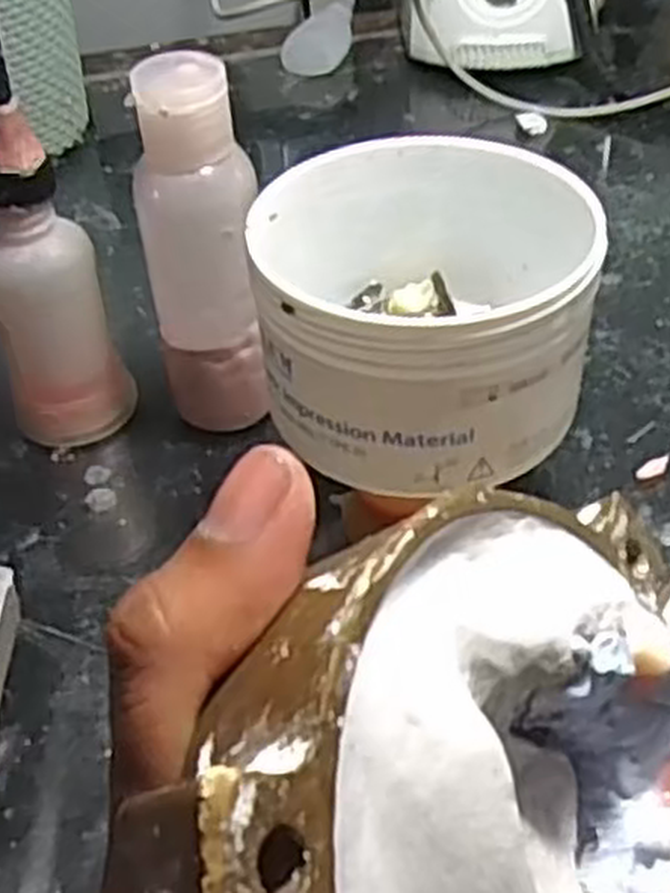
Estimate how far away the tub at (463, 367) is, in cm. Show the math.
Opposite edges: (425, 134), (425, 499)
True size: about 10.1 cm
Apparent size = 499 - 134 = 365 px
Focal length: about 1030 px
Depth = focal length * true size / apparent size = 1030 * 10.1 / 365 = 28.5 cm
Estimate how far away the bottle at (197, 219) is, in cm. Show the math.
Opposite edges: (187, 51), (209, 432)
True size: about 12.1 cm
Apparent size = sqrt((209 - 187)^2 + (432 - 51)^2) = 382 px
Depth = focal length * true size / apparent size = 1030 * 12.1 / 382 = 32.6 cm
